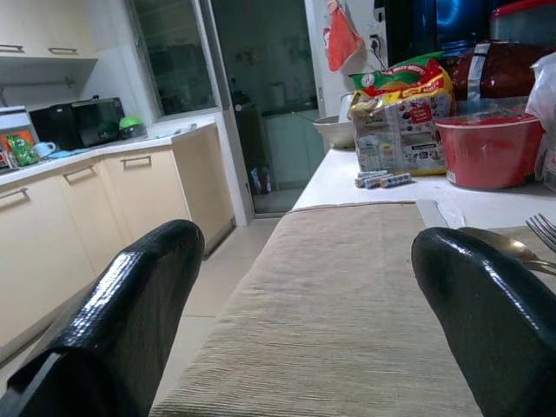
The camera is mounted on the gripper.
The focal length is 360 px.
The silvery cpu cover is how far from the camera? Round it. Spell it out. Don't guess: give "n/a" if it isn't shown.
n/a

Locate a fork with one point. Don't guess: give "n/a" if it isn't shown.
544,230

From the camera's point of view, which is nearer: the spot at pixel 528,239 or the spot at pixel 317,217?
the spot at pixel 528,239

